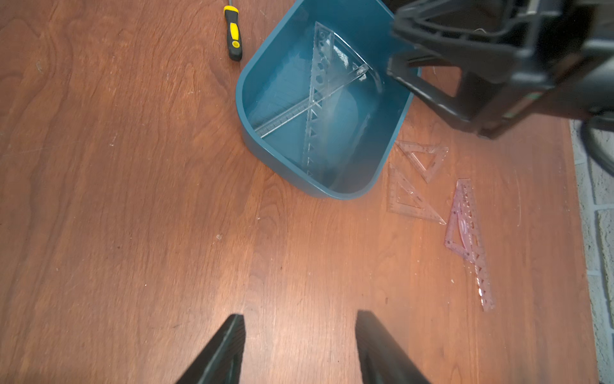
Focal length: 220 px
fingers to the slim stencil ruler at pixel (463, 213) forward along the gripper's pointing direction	9.9in
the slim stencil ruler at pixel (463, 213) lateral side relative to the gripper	right
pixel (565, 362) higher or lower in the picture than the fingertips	lower
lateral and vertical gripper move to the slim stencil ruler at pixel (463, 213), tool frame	right 10.8in and down 4.1in
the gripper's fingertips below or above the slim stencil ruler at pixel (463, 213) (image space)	below
